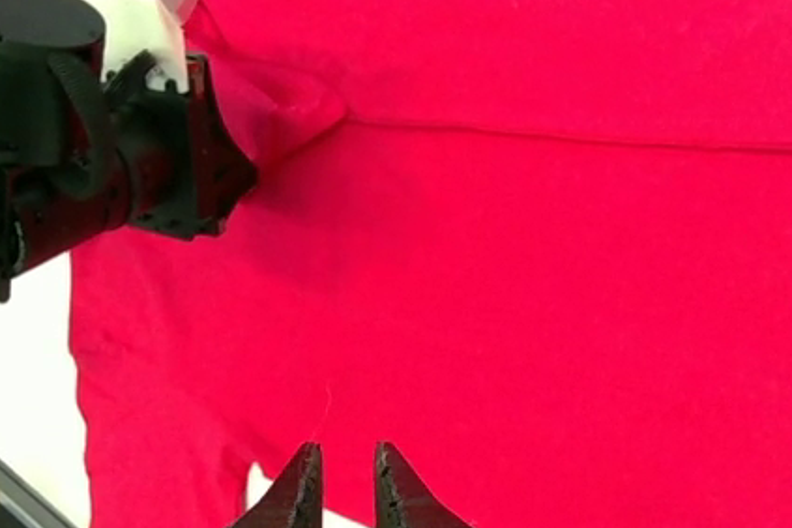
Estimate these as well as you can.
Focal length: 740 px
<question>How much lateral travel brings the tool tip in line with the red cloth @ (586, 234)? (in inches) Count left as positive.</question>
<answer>-4.7</answer>
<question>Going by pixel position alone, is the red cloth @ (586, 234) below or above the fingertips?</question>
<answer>above</answer>
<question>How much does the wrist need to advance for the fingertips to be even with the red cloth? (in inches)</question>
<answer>8.1</answer>
